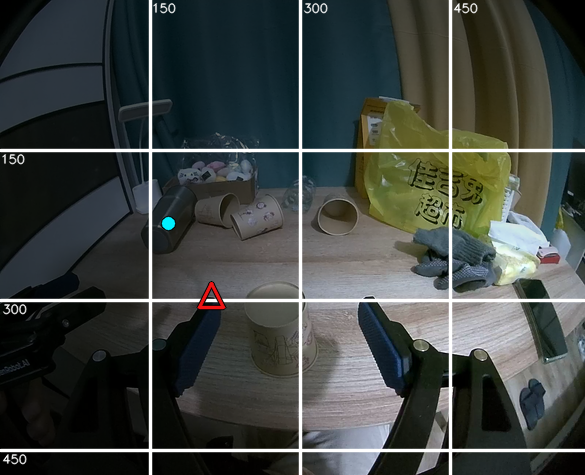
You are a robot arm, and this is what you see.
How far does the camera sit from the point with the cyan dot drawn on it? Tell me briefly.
Estimated at 375 mm.
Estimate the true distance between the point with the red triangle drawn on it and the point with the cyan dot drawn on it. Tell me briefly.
They're about 171 mm apart.
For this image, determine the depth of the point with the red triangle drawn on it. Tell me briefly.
Maybe 303 mm.
